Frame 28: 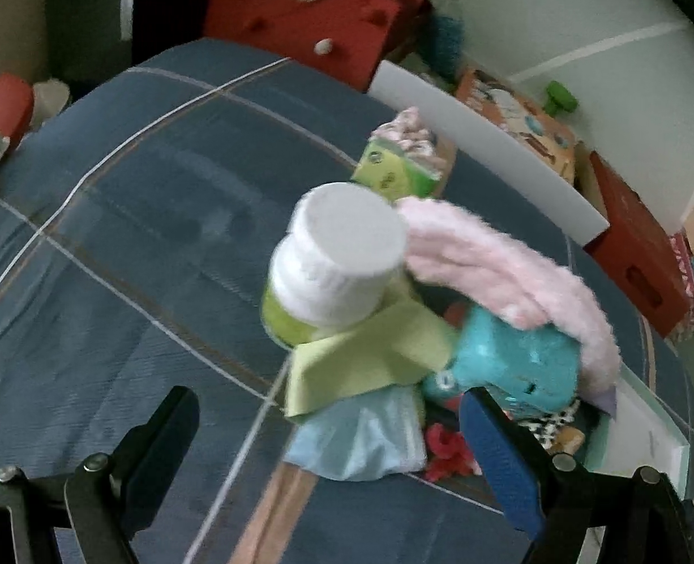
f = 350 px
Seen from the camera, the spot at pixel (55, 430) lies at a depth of 5 in.
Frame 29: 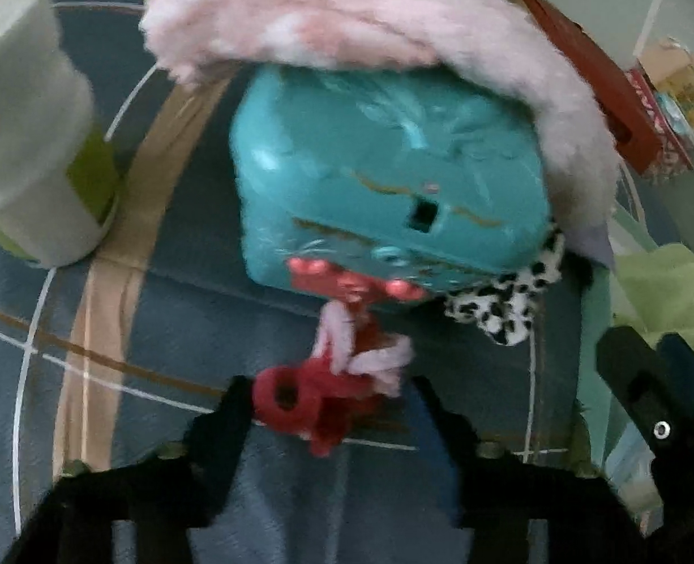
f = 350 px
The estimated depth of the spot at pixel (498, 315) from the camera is 4 in.
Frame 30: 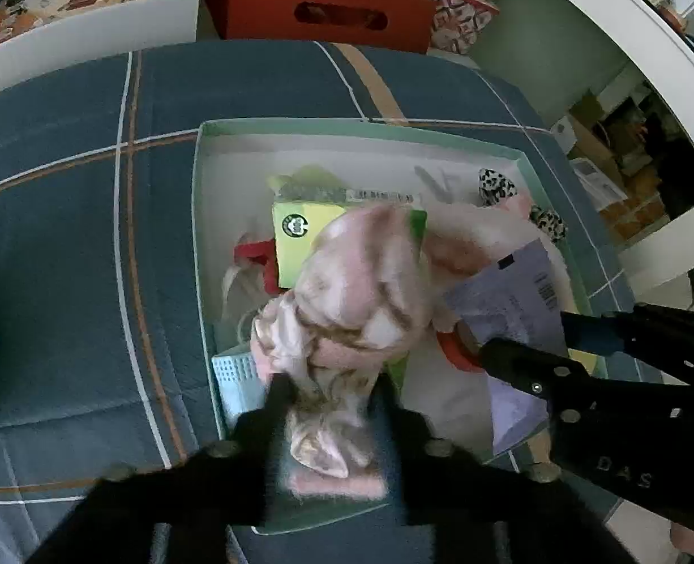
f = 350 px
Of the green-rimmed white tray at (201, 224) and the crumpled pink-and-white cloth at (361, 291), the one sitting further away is the green-rimmed white tray.
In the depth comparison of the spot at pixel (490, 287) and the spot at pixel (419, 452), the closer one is the spot at pixel (419, 452).
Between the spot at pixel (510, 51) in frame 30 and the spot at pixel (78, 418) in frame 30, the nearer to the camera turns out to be the spot at pixel (78, 418) in frame 30.
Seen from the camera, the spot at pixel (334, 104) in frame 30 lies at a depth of 11 in.
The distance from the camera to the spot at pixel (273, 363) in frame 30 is 5 in.
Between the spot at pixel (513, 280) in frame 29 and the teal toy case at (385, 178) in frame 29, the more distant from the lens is the spot at pixel (513, 280) in frame 29.
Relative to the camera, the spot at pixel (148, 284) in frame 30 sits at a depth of 7 in.
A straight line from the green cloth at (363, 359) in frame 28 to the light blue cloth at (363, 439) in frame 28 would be 2 in long.
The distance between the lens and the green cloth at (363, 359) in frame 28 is 7 in.
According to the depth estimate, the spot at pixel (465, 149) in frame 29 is 3 in from the camera.
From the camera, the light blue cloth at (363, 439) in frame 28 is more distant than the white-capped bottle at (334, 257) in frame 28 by 2 in.
